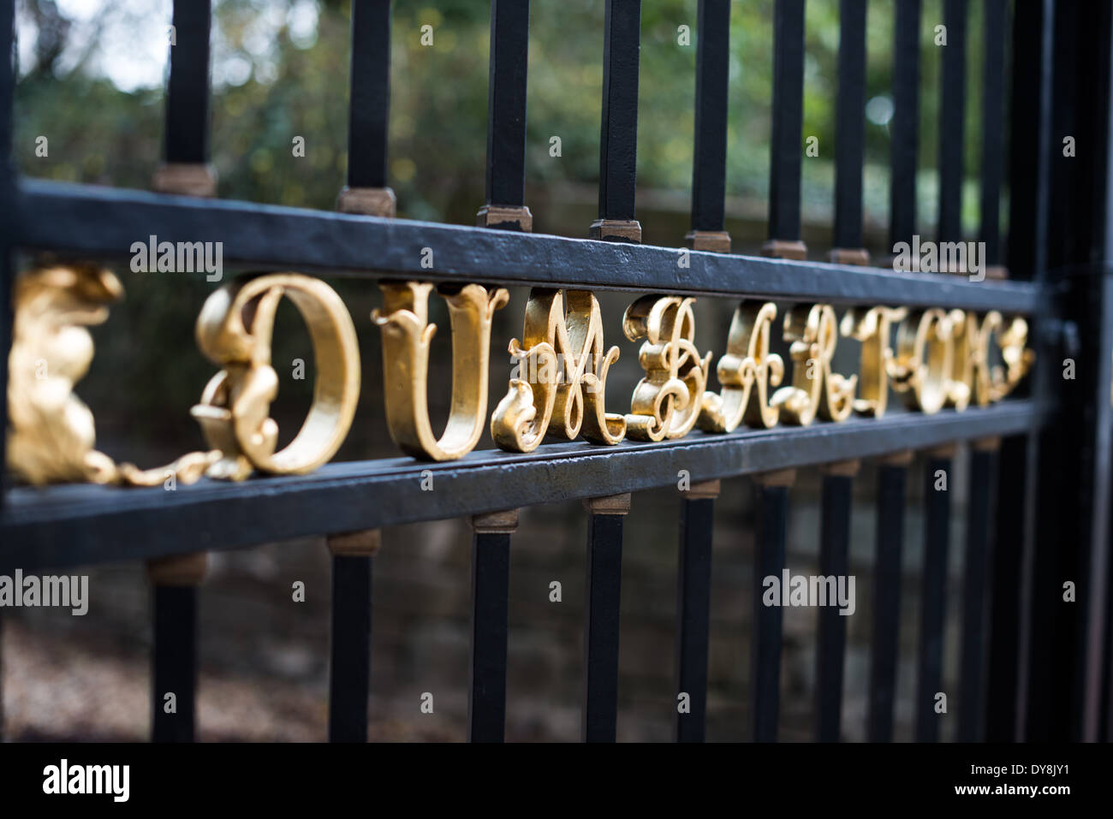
Give me the direct distance from the vertical iron bar at [1005, 591] to the horizontal iron rail at [459, 248]. Answer: Roughly 108.7 centimetres
Give me the direct distance from the point at [28, 284] to the gold scroll ornament at [54, 380]. Answer: Roughly 5.8 centimetres
Give me the direct distance from the point at [818, 390] to the gold letter u at [415, 366]. Answer: Roughly 51.3 centimetres
Give me the direct distance from the point at [193, 547] to the point at [104, 270]. Answer: Roughly 17.9 centimetres
What is the depth value of the vertical iron bar at [1005, 591]? Answer: Roughly 185.4 centimetres
Along the viewing direction, how far away is the horizontal iron rail at [459, 248]? Answer: Roughly 103.9 centimetres
Of the two, the gold letter u and the gold scroll ornament at [54, 380], which one is farther back? Answer: The gold letter u
